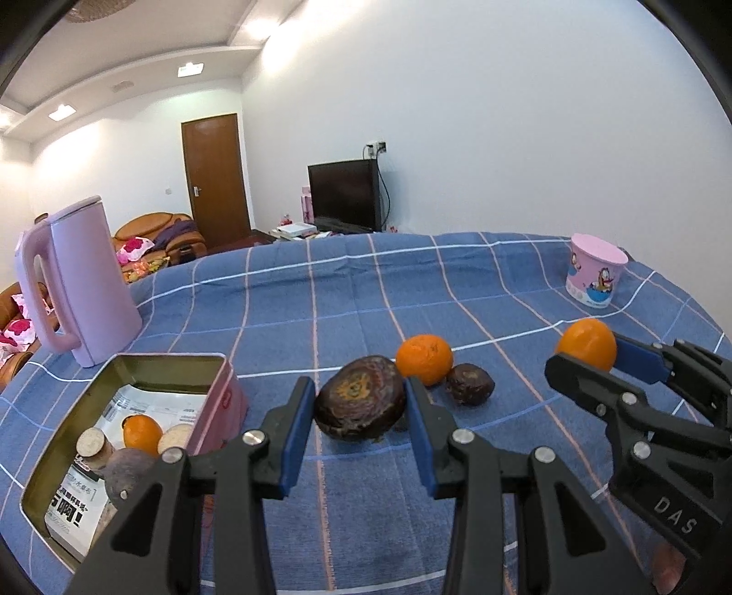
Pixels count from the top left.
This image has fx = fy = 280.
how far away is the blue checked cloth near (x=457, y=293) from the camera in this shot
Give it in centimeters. Somewhere near 35.8 cm.
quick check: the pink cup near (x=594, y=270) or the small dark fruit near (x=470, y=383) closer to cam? The small dark fruit.
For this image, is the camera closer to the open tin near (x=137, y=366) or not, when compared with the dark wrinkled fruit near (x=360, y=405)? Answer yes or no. No
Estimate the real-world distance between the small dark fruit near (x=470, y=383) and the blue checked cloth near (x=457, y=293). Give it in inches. Straight line: 7.5 in.
